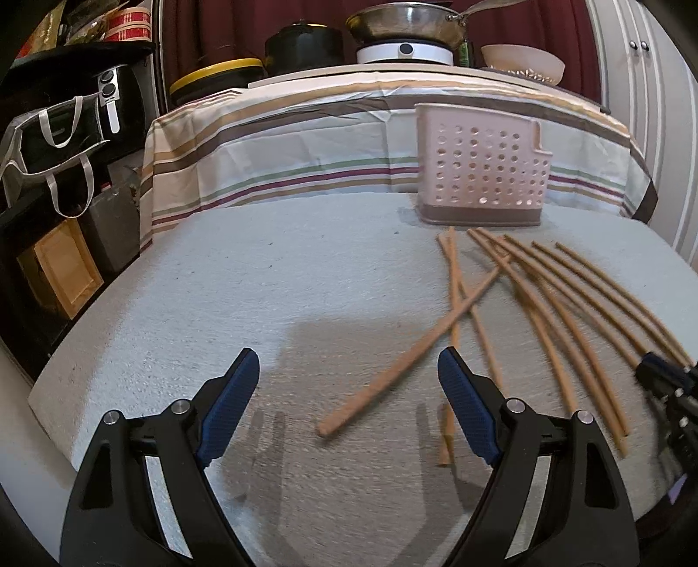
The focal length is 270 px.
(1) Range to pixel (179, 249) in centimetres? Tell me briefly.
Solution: Roughly 32.0cm from the viewpoint.
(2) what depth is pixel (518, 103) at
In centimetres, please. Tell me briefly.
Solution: 34.9cm or so.
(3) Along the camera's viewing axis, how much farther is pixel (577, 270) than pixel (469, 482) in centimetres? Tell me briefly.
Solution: 11.2cm.
